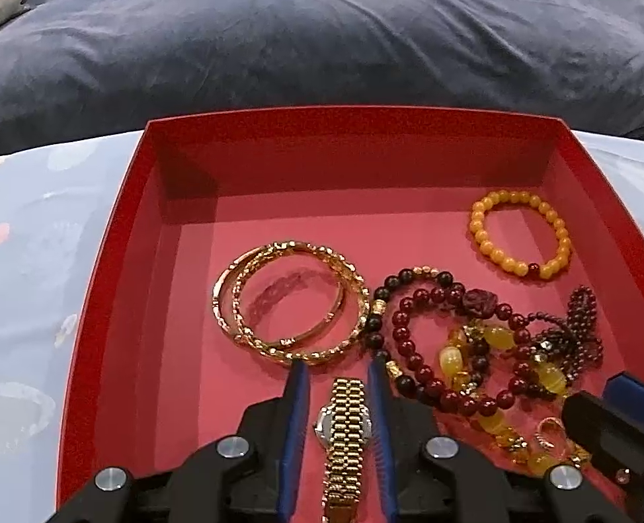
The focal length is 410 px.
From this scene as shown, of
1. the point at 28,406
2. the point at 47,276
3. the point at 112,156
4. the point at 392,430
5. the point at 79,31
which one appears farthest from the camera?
the point at 79,31

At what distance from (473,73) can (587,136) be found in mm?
420

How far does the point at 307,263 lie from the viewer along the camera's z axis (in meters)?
0.200

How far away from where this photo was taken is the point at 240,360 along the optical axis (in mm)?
169

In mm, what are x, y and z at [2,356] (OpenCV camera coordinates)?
(-171, 50, 163)

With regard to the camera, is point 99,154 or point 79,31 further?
point 79,31

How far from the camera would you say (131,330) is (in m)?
0.158

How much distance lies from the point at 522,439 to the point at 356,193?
15.5cm

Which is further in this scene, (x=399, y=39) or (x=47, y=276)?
(x=399, y=39)

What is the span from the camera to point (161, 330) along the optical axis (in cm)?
17.5

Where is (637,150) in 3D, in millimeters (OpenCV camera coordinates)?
(284, -102, 276)

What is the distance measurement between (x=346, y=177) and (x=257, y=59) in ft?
1.579

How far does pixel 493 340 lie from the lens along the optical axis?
0.532 feet

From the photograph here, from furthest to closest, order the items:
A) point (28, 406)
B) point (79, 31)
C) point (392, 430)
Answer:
point (79, 31) > point (28, 406) > point (392, 430)

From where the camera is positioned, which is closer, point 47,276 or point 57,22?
point 47,276

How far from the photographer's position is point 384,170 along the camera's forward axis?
0.225m

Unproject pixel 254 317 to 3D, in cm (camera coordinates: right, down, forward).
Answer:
(-3.1, 2.5, 18.2)

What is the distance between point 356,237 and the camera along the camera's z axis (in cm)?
21.0

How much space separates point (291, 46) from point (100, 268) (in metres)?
0.573

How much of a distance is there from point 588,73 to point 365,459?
32.95 inches

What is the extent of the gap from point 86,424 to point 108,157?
0.206m

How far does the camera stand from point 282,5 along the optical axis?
22.85 inches

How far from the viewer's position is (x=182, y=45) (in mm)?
572
